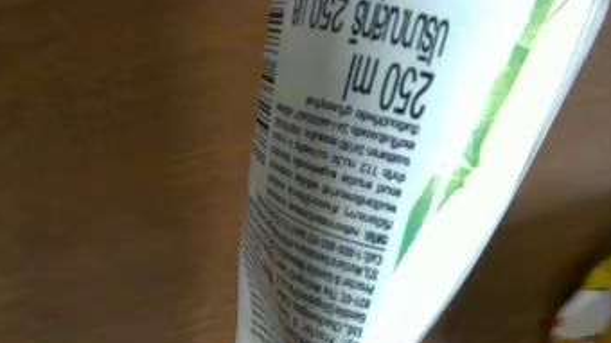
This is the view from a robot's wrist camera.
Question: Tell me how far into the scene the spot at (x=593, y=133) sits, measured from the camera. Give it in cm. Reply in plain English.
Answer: From where the picture was taken, the spot at (x=593, y=133) is about 18.6 centimeters away.

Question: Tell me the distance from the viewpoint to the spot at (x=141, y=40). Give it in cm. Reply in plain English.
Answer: The z-distance from the camera to the spot at (x=141, y=40) is 18.1 centimeters.

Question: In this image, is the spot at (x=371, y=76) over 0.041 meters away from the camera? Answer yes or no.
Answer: Yes.

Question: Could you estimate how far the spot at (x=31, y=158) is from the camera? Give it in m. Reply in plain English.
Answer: Seen from the camera, the spot at (x=31, y=158) lies at a depth of 0.179 meters.

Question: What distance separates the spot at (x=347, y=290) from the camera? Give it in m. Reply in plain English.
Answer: From where the picture was taken, the spot at (x=347, y=290) is about 0.078 meters away.

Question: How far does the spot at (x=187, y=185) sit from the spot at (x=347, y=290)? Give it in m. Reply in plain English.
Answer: Taking depth into account, the spot at (x=347, y=290) and the spot at (x=187, y=185) are 0.111 meters apart.

